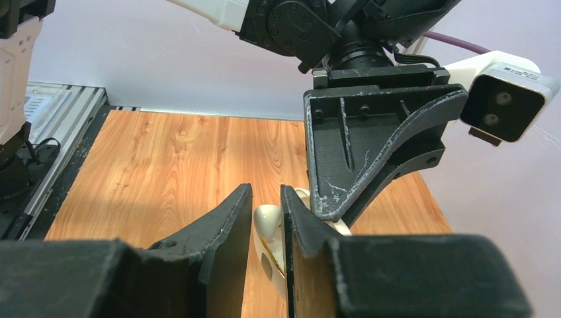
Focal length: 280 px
<question>Can you measure pixel column 497, row 99 to pixel column 208, row 193?
A: 17.6 inches
B: 33.2 inches</question>
<answer>A</answer>
<question>Tell which is farther away: pixel column 120, row 18 or pixel column 491, row 229.
A: pixel column 491, row 229
B: pixel column 120, row 18</question>
<answer>B</answer>
<question>Which sits in front relative to the camera, pixel column 483, row 150 or pixel column 497, row 99?
A: pixel column 497, row 99
B: pixel column 483, row 150</question>
<answer>A</answer>
